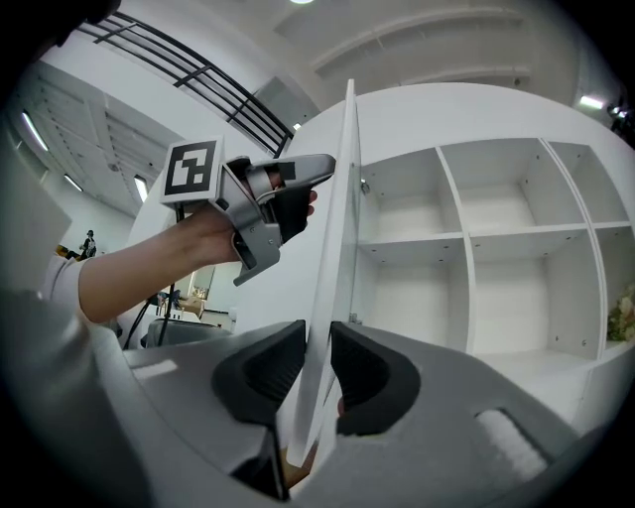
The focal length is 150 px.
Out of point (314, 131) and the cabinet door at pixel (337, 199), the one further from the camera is point (314, 131).
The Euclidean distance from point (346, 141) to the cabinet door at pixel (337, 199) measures 3 inches.
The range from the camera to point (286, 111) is 100 inches.
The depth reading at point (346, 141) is 6 inches.
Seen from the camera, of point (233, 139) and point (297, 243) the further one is point (233, 139).
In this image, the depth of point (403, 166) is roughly 18 inches.
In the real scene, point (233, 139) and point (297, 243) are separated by 50 inches, point to point.
